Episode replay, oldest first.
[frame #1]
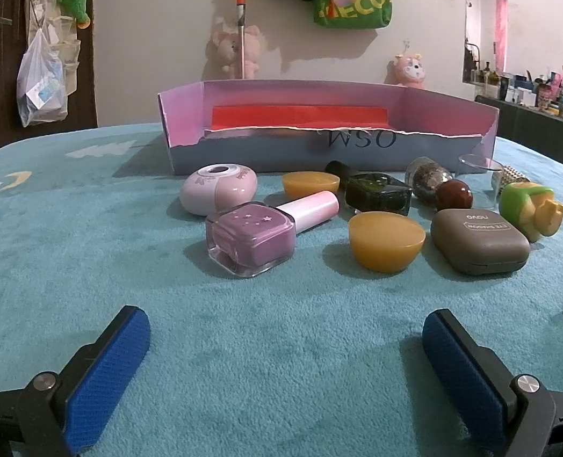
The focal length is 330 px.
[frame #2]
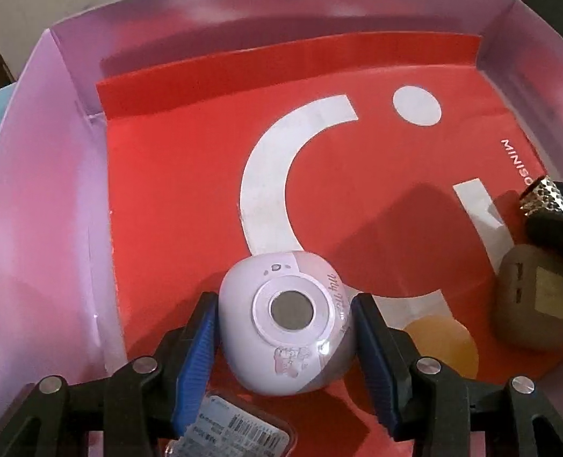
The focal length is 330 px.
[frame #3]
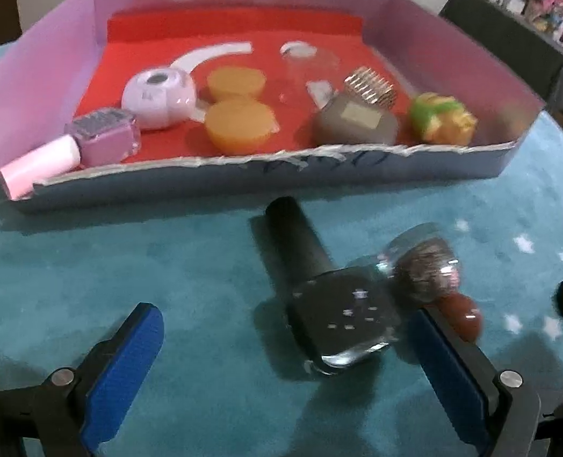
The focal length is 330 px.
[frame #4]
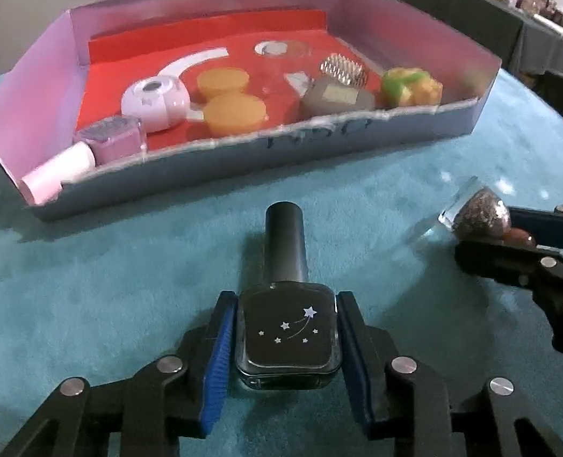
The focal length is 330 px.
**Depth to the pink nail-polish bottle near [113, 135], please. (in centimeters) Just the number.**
15.3

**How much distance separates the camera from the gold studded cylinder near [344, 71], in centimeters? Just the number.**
22.2

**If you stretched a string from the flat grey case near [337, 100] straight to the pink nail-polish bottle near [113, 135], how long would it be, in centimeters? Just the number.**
13.7

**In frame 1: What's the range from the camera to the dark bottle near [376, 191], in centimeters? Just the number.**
18.6

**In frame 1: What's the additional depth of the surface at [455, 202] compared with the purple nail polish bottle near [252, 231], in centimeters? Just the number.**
4.5

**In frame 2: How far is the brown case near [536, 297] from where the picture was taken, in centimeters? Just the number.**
11.3

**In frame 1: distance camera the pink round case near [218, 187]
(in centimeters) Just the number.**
19.0

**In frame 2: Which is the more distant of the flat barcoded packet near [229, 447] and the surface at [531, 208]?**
surface at [531, 208]

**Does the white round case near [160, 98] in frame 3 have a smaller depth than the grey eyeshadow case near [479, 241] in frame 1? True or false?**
false

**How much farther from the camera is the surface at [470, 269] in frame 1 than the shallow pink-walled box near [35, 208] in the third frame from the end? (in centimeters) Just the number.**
4.2

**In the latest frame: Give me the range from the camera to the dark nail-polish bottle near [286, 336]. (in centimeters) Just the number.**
9.8

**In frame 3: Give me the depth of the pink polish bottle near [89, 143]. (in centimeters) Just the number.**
13.4

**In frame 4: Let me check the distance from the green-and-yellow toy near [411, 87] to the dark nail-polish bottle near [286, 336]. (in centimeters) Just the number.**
19.4

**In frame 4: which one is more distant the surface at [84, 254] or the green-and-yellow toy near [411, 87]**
green-and-yellow toy near [411, 87]

